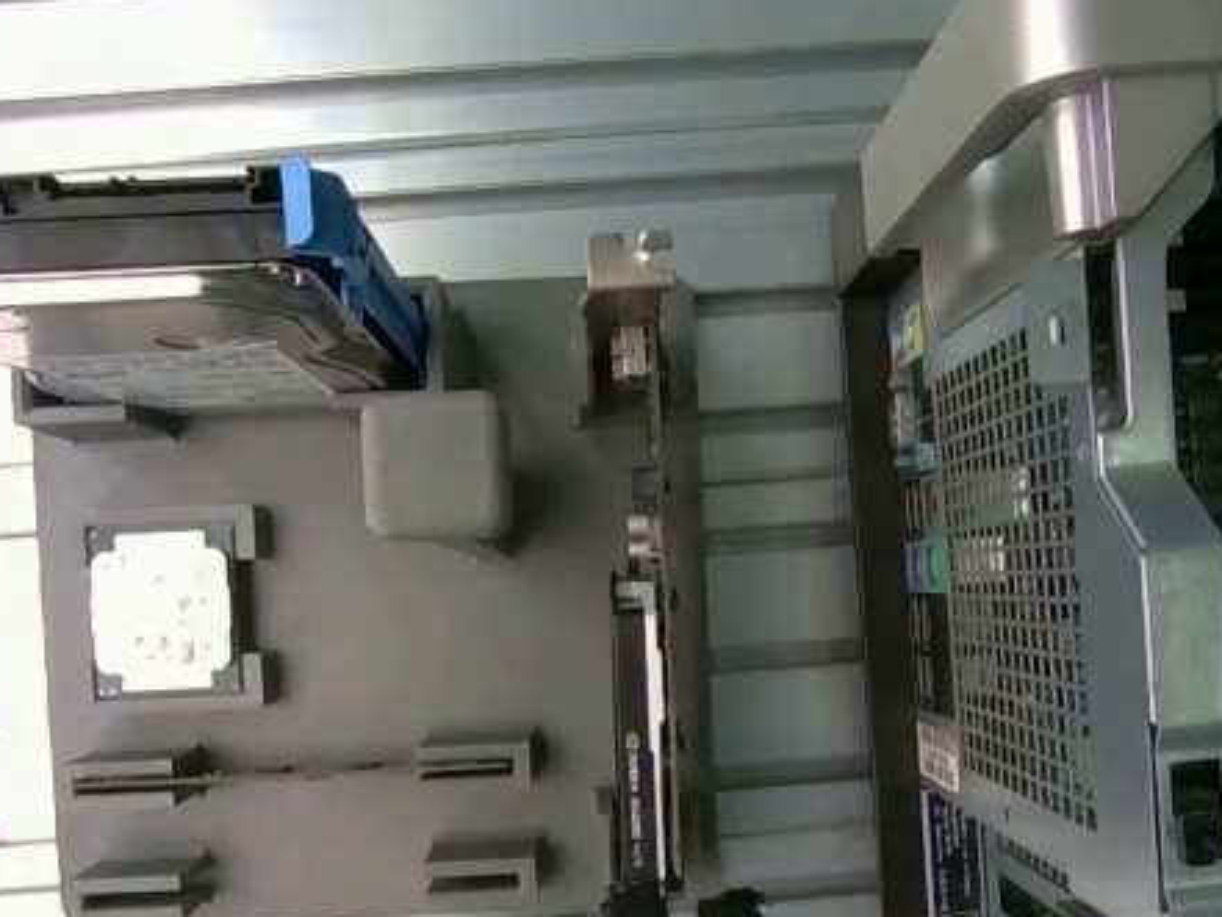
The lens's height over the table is 368 mm.
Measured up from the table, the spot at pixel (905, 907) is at 17 mm.
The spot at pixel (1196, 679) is 168 mm above the table.
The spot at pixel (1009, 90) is 157 mm above the table.
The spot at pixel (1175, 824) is 167 mm above the table.
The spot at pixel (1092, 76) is 165 mm above the table.
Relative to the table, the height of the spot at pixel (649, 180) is 0 mm.
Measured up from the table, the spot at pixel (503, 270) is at 0 mm.
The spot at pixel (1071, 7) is 165 mm above the table.
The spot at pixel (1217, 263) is 22 mm above the table.
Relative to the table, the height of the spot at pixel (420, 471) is 145 mm.
